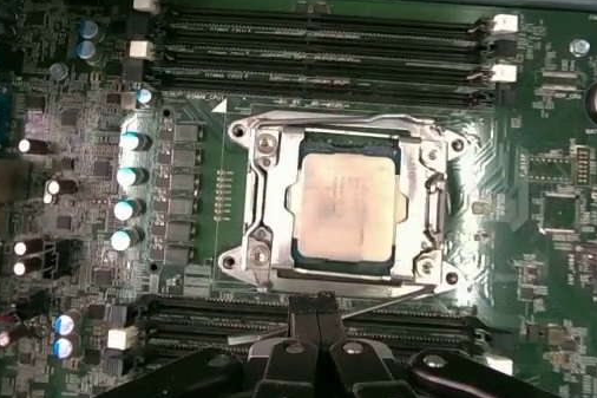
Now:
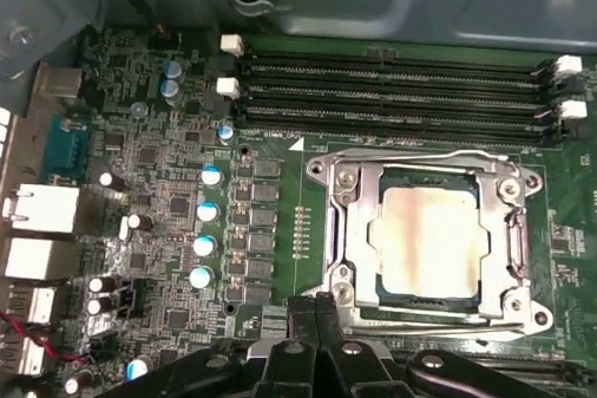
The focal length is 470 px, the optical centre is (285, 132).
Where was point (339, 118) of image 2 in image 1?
[263, 79]
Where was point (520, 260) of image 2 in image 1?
[437, 224]
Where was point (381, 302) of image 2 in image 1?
[296, 264]
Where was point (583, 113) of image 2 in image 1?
[512, 78]
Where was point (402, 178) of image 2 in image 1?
[324, 143]
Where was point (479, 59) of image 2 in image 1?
[415, 14]
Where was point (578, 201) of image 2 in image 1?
[503, 164]
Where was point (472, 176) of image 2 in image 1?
[396, 141]
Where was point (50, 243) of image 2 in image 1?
out of view
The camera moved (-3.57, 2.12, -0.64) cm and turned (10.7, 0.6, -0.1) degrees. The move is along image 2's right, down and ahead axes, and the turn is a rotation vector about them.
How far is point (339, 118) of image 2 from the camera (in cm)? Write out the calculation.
In image 1: (263, 79)
Lens distortion: small
Corrected for the turn = (263, 79) rotated by (-10.7, -0.6, 0.1) degrees = (258, 167)
Parallax in x = 258 − 339 = -81 px
Pixels from centre = 258 − 285 = -27 px
Depth = (focal length × move right − pixels from centre × move ahead) ÷ parallax = (470 × (-3.57) − (-27) × (-0.64)) ÷ (-81) = (-1677.9 − 17.28) ÷ (-81) = -1695.18 ÷ (-81) = 20.9 cm
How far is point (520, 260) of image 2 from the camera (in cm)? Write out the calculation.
In image 1: (437, 224)
Lens distortion: small
Corrected for the turn = (437, 224) rotated by (-10.7, -0.6, 0.1) degrees = (440, 320)
Parallax in x = 440 − 520 = -80 px
Pixels from centre = 440 − 285 = 155 px
Depth = (focal length × move right − pixels from centre × move ahead) ÷ parallax = (470 × (-3.57) − 155 × (-0.64)) ÷ (-80) = (-1677.9 − (-99.2)) ÷ (-80) = -1578.7 ÷ (-80) = 19.7 cm
